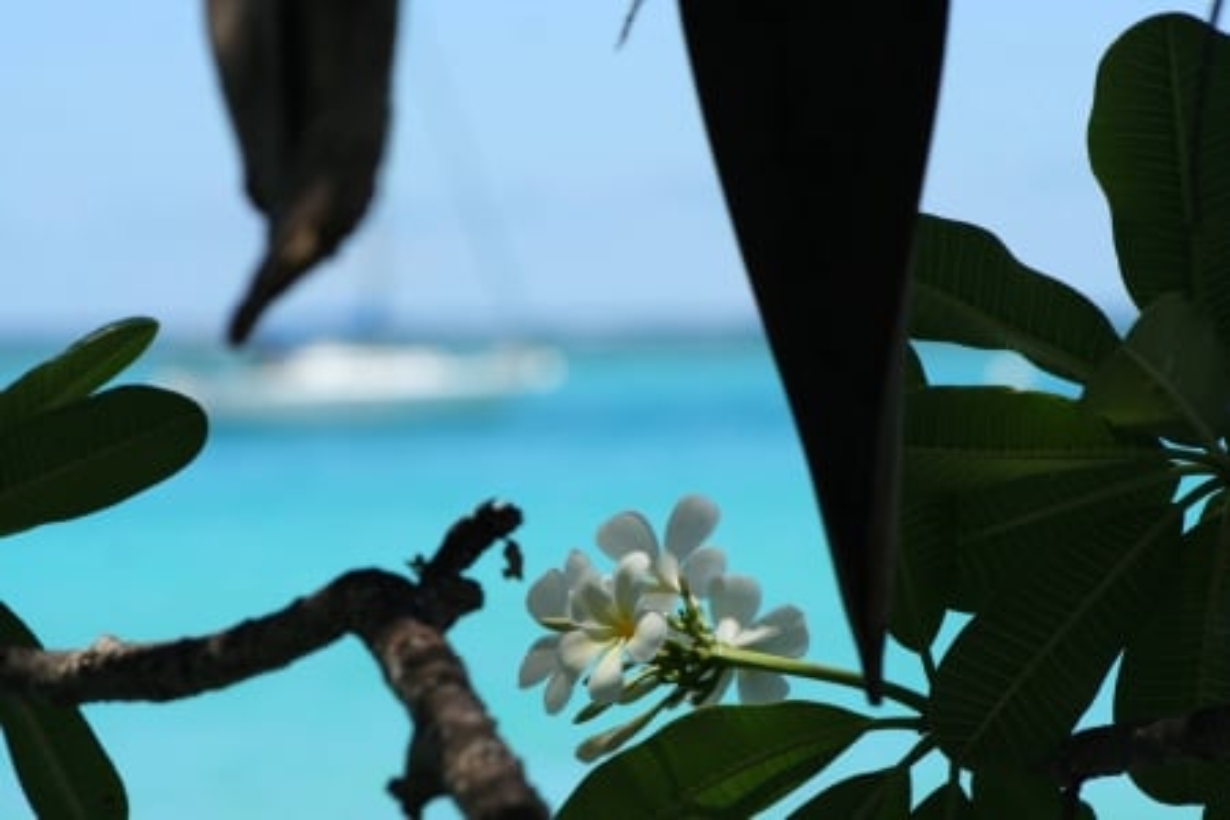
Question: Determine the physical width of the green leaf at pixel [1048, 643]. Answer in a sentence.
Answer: I'd say 0.07 m.

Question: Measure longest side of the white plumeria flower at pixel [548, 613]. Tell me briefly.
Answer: Around 0.09 m long.

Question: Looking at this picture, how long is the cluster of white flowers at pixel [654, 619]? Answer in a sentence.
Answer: It comes to about 0.14 m.

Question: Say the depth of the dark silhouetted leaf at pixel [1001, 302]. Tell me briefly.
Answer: 1.52 m.

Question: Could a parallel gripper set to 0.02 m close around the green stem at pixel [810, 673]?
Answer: yes

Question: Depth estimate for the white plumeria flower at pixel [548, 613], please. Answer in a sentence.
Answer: That's 1.60 m.

